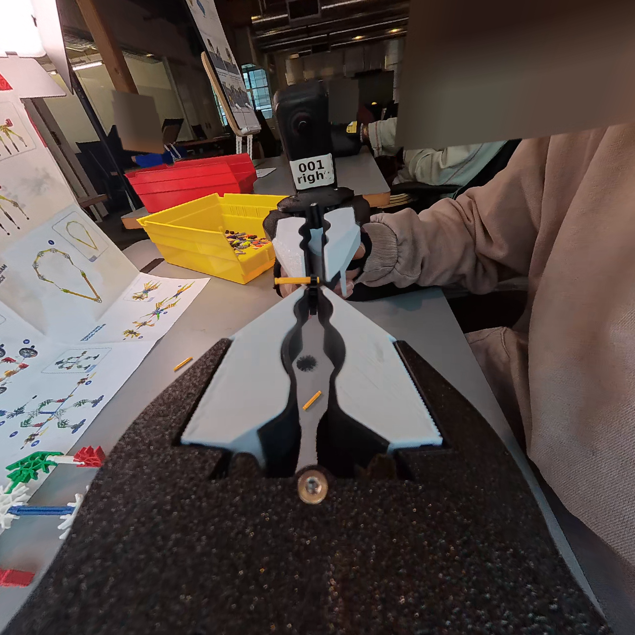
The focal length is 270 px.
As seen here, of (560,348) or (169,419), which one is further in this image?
(560,348)

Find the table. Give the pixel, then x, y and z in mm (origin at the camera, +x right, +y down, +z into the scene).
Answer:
(395, 319), at (105, 3, 360)

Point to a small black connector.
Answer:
[312, 304]

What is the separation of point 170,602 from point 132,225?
92.8 cm

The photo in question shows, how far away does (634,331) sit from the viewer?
0.150m

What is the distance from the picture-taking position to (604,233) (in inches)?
7.38

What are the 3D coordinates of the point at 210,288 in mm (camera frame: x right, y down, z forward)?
(-198, -54, 494)

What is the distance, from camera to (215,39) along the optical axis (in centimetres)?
93.4

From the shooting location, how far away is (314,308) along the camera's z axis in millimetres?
143

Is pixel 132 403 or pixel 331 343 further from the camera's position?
pixel 132 403

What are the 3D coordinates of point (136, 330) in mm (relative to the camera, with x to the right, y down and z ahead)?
(-279, 21, 412)

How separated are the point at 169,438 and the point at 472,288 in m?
0.445

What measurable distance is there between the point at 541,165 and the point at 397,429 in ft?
1.145

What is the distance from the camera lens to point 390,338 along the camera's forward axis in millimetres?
97

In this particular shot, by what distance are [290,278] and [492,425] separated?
0.709 ft

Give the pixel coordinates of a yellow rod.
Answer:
(295, 280)

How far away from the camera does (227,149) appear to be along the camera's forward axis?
4.095 metres

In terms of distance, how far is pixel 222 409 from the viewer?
0.071m

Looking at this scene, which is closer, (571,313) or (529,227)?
(571,313)

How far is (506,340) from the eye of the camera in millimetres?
294
